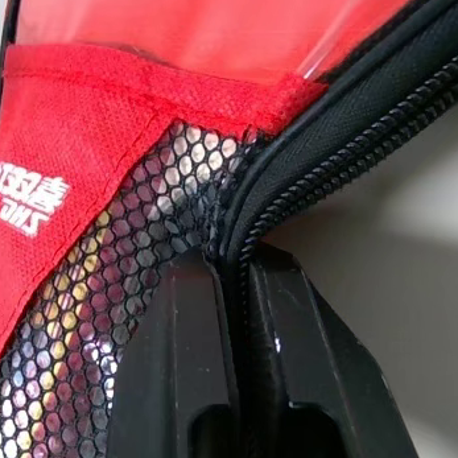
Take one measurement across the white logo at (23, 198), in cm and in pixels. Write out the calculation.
True span ≈ 1.4 cm
Edge pixels: (10, 225), (36, 173)
Span in pixels = sqrt((36 - 10)^2 + (225 - 173)^2) = 58 px
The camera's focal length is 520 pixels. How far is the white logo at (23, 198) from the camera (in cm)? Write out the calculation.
Distance = focal length * true span / span in pixels = 520 * 1.4 / 58 = 12.6 cm
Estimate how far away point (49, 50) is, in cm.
12.9
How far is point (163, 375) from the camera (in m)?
0.06
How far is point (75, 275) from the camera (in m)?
0.11
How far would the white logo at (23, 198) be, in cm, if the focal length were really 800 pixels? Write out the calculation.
Distance = focal length * true span / span in pixels = 800 * 1.4 / 58 = 19.3 cm
